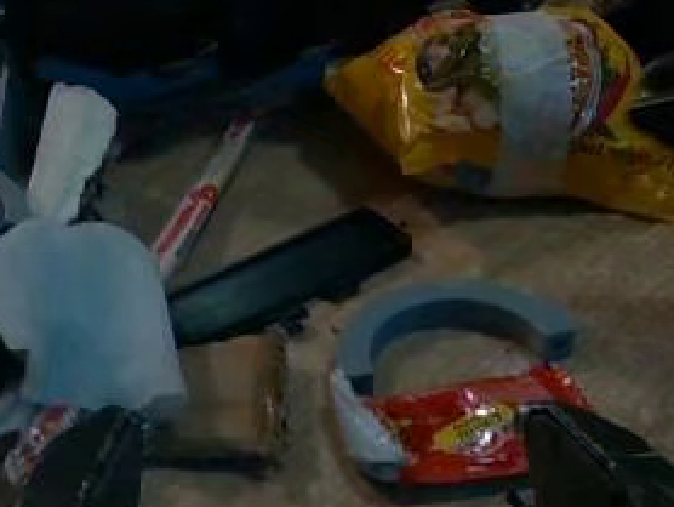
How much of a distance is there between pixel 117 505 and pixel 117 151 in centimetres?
28.2

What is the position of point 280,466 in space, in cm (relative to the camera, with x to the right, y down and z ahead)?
(-1.4, 5.2, 23.9)

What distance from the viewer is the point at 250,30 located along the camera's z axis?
375 mm

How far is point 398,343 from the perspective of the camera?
27.6 cm

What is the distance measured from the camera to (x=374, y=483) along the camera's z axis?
23.4cm

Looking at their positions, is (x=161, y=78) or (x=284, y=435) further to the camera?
(x=161, y=78)

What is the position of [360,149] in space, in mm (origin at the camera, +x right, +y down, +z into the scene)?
(8, -38, 373)

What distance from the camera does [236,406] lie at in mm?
245

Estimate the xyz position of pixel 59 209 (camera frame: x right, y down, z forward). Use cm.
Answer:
(-8.5, -1.3, 30.1)

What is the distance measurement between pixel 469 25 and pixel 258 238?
0.096m

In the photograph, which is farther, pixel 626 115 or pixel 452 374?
pixel 626 115

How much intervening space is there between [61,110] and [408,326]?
14.4cm

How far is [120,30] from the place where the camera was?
0.365 metres

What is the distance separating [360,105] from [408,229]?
4.7 centimetres

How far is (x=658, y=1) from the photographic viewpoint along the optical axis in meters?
0.396

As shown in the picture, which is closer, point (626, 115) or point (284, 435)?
point (284, 435)

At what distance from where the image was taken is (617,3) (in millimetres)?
394

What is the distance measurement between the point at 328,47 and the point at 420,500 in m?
0.211

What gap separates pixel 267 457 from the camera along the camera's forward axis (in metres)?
0.234

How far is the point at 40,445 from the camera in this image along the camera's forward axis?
221mm

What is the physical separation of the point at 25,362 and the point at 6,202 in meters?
0.096
